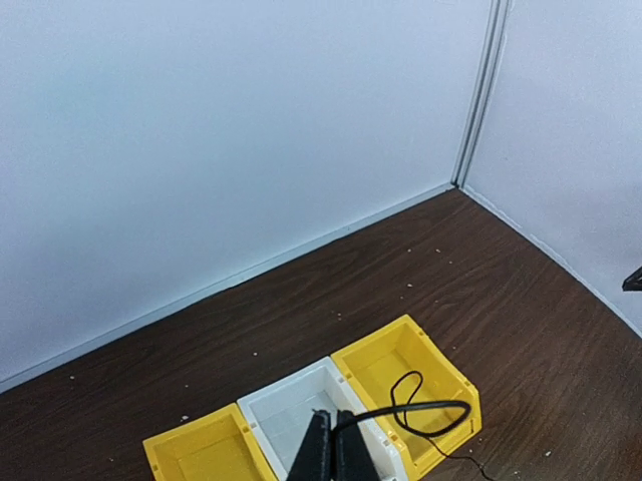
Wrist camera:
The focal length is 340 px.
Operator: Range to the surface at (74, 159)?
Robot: Approximately 31.0 centimetres.
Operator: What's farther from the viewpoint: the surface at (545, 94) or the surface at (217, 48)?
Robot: I think the surface at (545, 94).
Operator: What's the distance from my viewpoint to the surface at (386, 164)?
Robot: About 65.1 centimetres from the camera.
